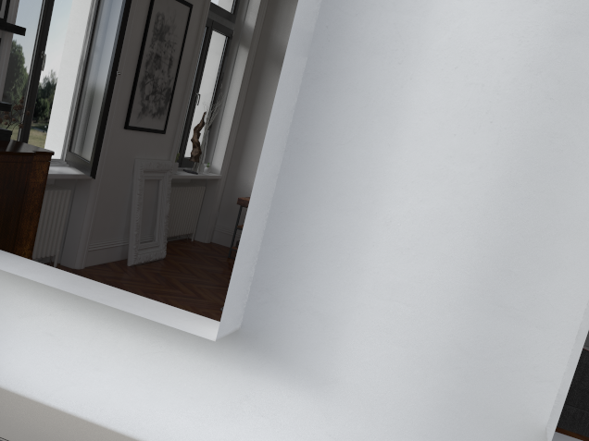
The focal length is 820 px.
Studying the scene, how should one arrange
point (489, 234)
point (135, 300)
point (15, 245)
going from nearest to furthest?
point (489, 234) < point (135, 300) < point (15, 245)

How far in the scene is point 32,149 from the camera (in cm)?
528

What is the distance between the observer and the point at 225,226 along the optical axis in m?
10.8

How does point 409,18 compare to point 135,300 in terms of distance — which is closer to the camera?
point 409,18

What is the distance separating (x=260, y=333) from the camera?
3.45 meters

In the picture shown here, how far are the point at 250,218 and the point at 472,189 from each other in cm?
86

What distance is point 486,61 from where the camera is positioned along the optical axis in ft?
10.4

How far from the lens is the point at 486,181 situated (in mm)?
3179

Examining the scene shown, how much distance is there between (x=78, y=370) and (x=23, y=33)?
9.36ft

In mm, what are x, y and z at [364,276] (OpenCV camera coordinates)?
(281, 229, 3318)

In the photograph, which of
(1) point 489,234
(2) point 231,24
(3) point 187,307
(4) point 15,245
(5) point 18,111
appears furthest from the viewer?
(2) point 231,24

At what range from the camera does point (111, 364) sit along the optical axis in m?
3.64

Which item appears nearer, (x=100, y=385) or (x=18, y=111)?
(x=100, y=385)

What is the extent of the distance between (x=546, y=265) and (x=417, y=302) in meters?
0.50

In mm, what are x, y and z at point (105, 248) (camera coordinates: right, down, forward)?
(-1842, 269, 7901)

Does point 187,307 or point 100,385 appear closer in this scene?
point 100,385

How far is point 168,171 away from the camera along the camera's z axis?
875 centimetres

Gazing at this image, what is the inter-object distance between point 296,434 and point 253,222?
935 millimetres

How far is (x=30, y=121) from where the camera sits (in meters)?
6.65

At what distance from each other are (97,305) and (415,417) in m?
1.48

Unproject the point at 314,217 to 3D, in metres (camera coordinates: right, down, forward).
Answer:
(0.08, -0.01, 3.36)

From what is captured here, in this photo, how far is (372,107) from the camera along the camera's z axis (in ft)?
10.8

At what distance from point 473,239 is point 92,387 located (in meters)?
1.82
